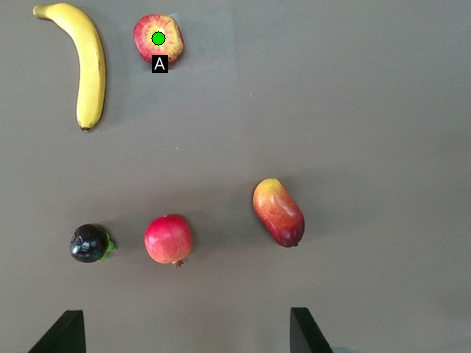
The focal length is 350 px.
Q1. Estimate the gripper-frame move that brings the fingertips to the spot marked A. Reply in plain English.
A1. 6.4 centimetres to the left, 23.8 centimetres up and 34.4 centimetres forward in the hand's frame.

